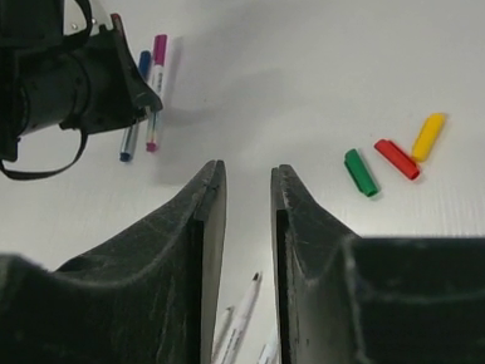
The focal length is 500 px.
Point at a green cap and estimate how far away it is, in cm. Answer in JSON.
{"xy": [359, 173], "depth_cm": 40.0}
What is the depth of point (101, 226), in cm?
49.4
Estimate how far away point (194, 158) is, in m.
0.49
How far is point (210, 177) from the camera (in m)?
0.13
